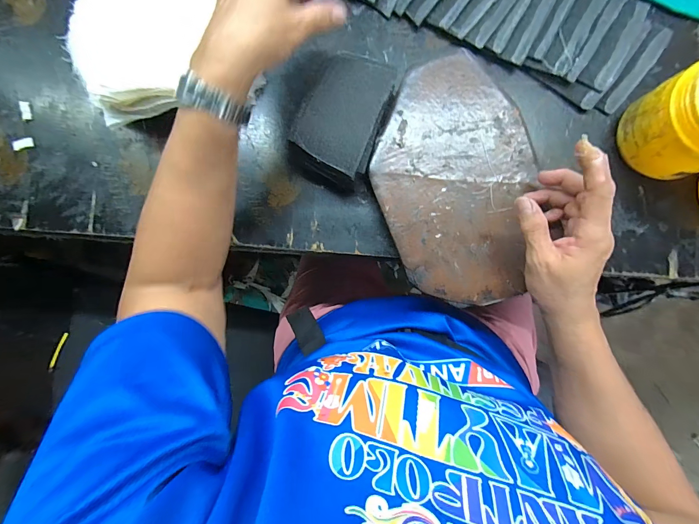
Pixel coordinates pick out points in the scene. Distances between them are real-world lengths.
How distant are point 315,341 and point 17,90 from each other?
0.46 metres

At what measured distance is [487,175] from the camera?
1.116 ft

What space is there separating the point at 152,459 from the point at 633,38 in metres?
0.56

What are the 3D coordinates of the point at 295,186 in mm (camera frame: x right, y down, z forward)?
(-63, -88, 363)

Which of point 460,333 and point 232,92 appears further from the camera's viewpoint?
point 460,333

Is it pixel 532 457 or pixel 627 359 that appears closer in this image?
pixel 532 457

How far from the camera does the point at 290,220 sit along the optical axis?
361 millimetres

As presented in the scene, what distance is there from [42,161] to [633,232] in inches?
26.96

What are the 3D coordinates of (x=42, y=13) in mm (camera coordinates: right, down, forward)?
(-366, -296, 363)

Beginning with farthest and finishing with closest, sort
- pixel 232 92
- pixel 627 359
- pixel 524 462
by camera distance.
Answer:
pixel 627 359, pixel 232 92, pixel 524 462

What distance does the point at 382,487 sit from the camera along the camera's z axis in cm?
17.9

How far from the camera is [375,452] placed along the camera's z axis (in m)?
0.20

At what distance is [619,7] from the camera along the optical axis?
34.5 cm

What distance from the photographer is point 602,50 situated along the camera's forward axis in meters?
0.34

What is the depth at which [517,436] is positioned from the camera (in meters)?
0.21

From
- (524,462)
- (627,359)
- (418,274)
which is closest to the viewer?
(524,462)

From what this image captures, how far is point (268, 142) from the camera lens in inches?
14.32

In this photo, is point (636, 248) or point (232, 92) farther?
point (636, 248)

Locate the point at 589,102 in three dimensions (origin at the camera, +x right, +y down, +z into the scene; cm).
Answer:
(26.5, -17.7, 35.3)

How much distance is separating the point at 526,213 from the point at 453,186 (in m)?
0.08

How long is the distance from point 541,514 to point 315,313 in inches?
13.43

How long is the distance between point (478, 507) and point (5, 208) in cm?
55.1

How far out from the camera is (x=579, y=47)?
0.34 meters
